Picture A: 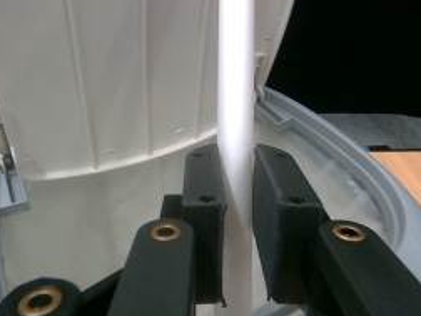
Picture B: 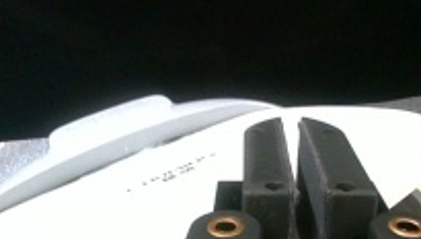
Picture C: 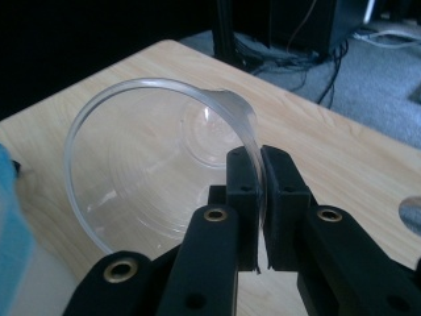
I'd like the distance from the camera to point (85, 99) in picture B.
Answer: Point (85, 99) in picture B sits about 135.1 cm away.
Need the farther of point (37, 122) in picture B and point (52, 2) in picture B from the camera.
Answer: Point (37, 122) in picture B is further away.
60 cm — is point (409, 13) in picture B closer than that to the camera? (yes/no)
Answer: no
